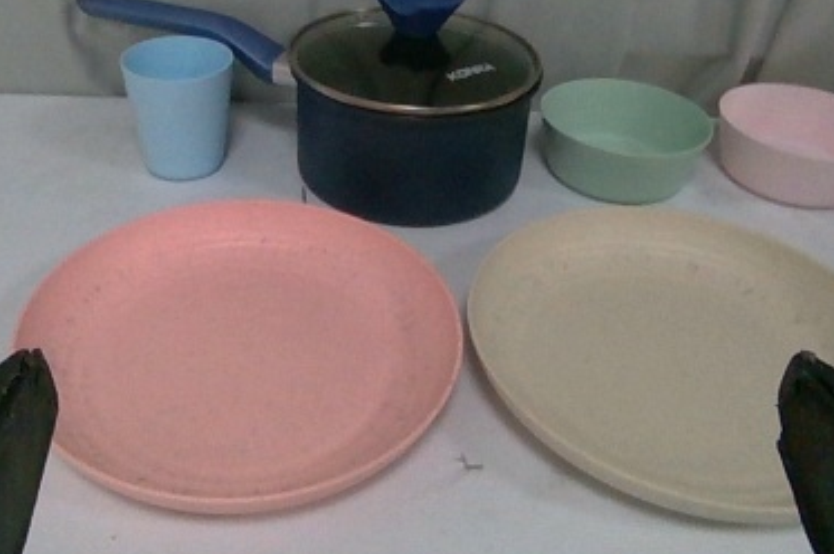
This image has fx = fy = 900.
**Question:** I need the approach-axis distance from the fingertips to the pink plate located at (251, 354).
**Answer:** 283mm.

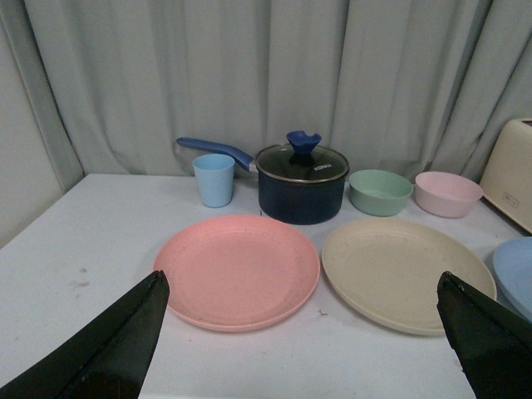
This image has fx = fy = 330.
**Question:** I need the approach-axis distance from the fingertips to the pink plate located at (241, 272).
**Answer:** 284mm.

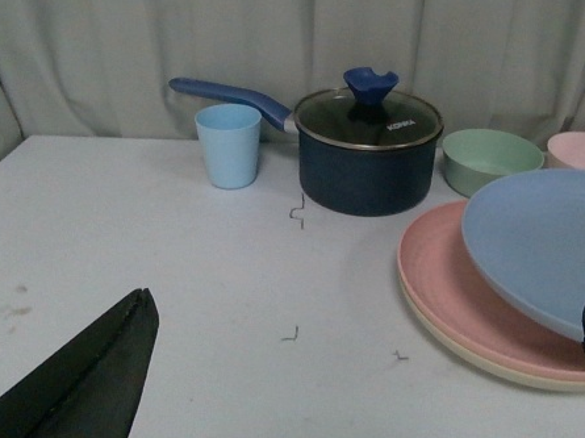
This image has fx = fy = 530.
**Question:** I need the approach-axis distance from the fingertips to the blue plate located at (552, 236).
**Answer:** 313mm.

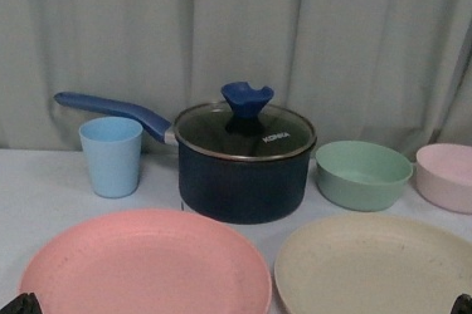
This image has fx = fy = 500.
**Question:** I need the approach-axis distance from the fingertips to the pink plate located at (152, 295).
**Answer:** 283mm.

